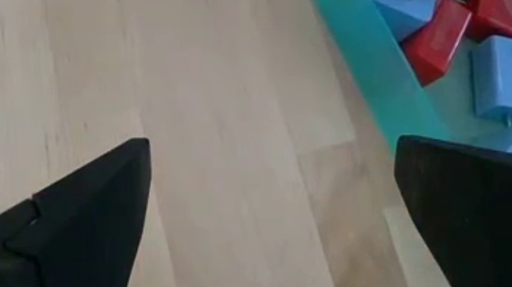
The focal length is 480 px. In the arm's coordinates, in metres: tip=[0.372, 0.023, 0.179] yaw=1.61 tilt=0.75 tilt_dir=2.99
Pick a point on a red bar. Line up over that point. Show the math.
Red bar: at (430, 49)
Going straight down, the gripper lands at: (196, 223)
Gap right in the picture ≈ 0.143 m
Gap up in the picture ≈ 0.107 m
Picture right, in the arm's axes = (cos(yaw), sin(yaw)) = (cos(1.61), sin(1.61)) = (-0.039, 0.999)
Picture up, in the arm's axes = (-sin(yaw), cos(yaw)) = (-0.999, -0.039)
Move = gap right * picture right + gap up * picture up = 0.143 * (-0.039, 0.999) + 0.107 * (-0.999, -0.039) = (-0.112, 0.139) m
New position = tip + move = (0.372, 0.023) + (-0.112, 0.139) = (0.260, 0.162) m
Length of the move = sqrt((-0.112)^2 + 0.139^2) = 0.179 m
Already lined up (within 0.02 m)? 0.179 >= 0.02, so no
